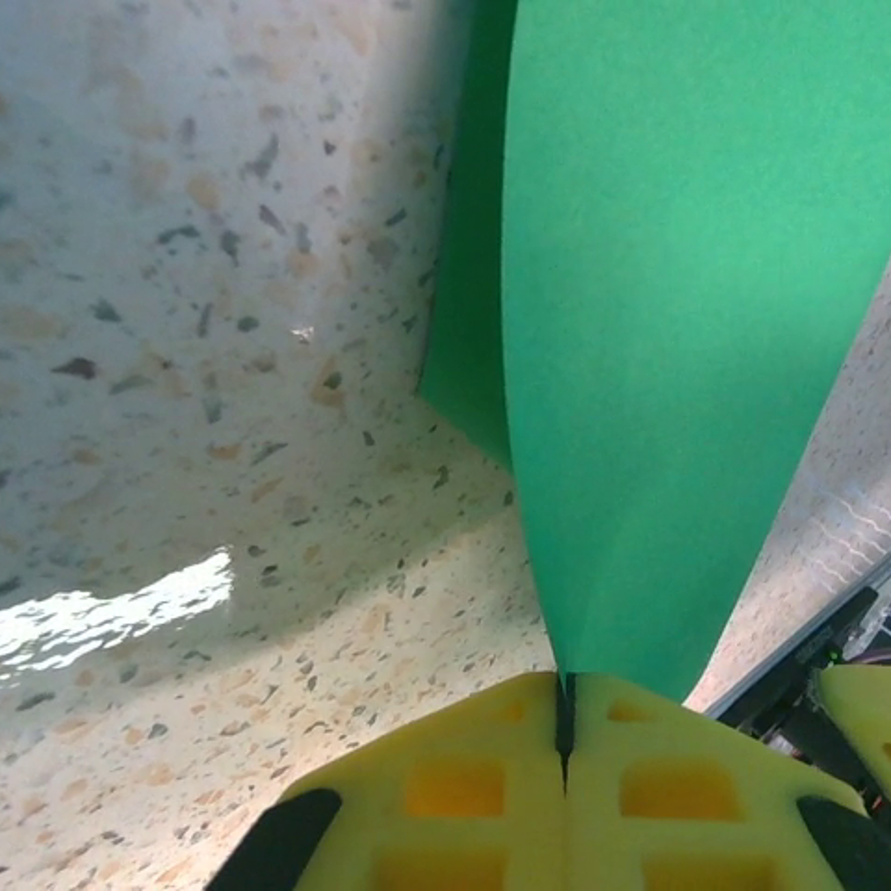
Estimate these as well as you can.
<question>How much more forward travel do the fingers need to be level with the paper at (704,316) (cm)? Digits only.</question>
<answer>3.6</answer>
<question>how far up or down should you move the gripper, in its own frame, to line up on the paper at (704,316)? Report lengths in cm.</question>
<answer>up: 4.1</answer>
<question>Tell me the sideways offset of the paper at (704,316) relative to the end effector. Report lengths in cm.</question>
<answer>right: 2.0</answer>
